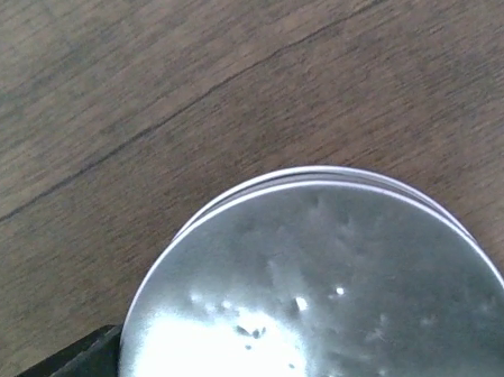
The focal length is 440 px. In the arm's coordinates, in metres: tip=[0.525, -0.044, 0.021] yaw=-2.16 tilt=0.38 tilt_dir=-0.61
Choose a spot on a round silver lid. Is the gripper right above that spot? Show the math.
Round silver lid: pixel (322, 295)
Where the gripper would land: (322, 353)
Error right in the picture ≈ 0.000 m
Error up in the picture ≈ 0.017 m
Picture right, in the arm's axes = (cos(yaw), sin(yaw)) = (cos(-2.16), sin(-2.16)) = (-0.556, -0.831)
Picture up, in the arm's axes = (-sin(yaw), cos(yaw)) = (0.831, -0.556)
Move = error right × picture right + error up × picture up = 0.000 × (-0.556, -0.831) + 0.017 × (0.831, -0.556) = (0.014, -0.009) m
Target = tip + move = (0.525, -0.044) + (0.014, -0.009) = (0.539, -0.053) m
Length of the move = √(0.014² + (-0.009)²) = 0.017 m
Lined up (within 0.02 m)? 0.017 < 0.02, so yes
